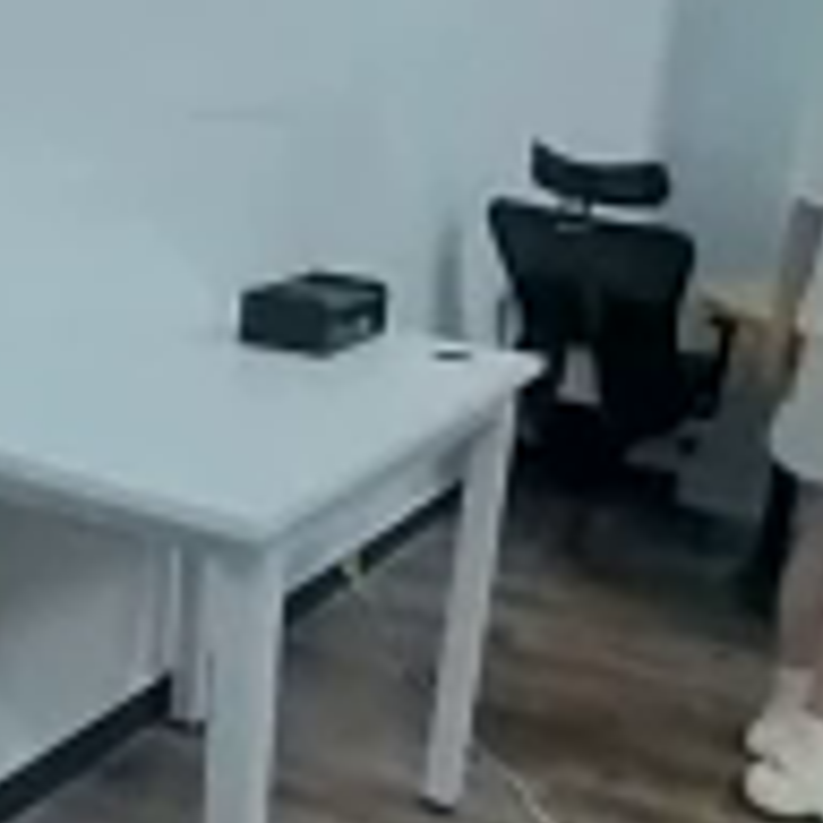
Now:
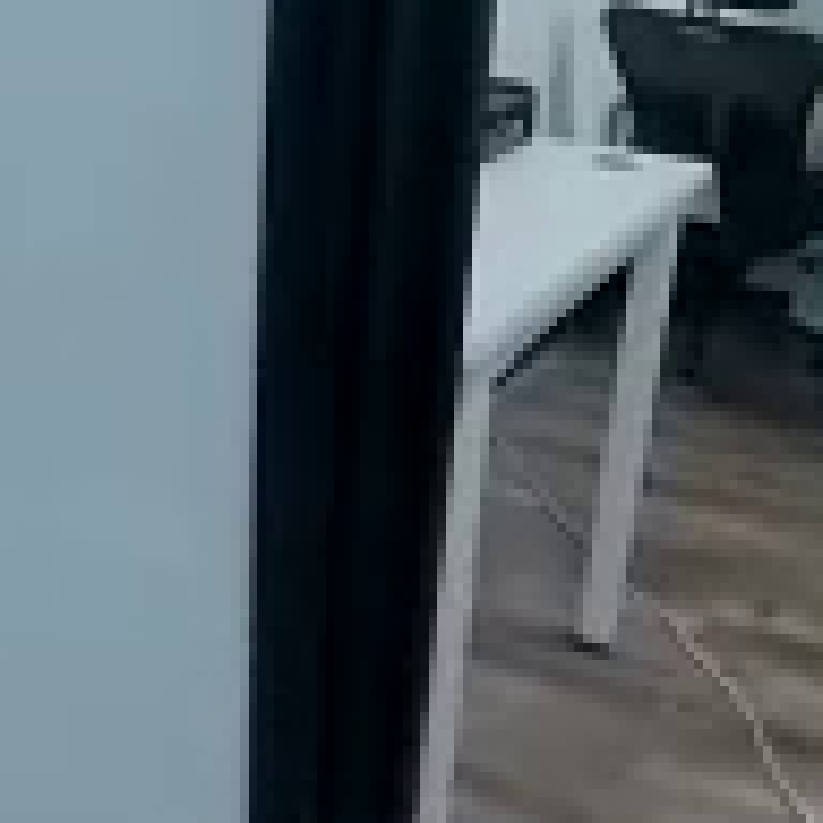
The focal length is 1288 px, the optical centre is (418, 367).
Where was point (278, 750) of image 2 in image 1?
out of view
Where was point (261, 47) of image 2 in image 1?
out of view
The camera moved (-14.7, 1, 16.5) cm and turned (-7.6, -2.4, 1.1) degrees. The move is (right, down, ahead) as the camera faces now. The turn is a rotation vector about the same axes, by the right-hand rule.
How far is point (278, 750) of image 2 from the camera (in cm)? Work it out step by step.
Same point in image 1: out of view, so can't triangulate
Depth by eye ~ 19.6 cm
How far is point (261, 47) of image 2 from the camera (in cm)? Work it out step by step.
Same point in image 1: out of view, so can't triangulate
Depth by eye ~ 15.0 cm
